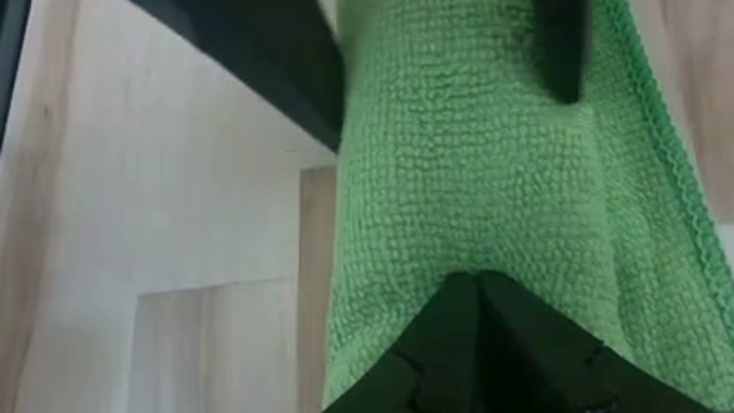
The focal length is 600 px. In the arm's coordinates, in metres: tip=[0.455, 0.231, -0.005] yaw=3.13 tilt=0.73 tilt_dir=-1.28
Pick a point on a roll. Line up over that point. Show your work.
Roll: at (461, 256)
Going straight down, the gripper lands at: (484, 301)
Error right in the image ~ 0.000 m
Error up in the image ~ 0.005 m
Image right, in the arm's axes = (cos(yaw), sin(yaw)) = (cos(3.13), sin(3.13)) = (-1.000, 0.012)
Image up, in the arm's axes = (-sin(yaw), cos(yaw)) = (-0.012, -1.000)
Move = error right * image right + error up * image up = 0.000 * (-1.000, 0.012) + 0.005 * (-0.012, -1.000) = (0.000, -0.005) m
New position = tip + move = (0.455, 0.231) + (0.000, -0.005) = (0.455, 0.226) m
Distance to move = sqrt(0.000**2 + (-0.005)**2) = 0.005 m
Lined up before moving (within 0.02 m)? 0.005 < 0.02, so yes
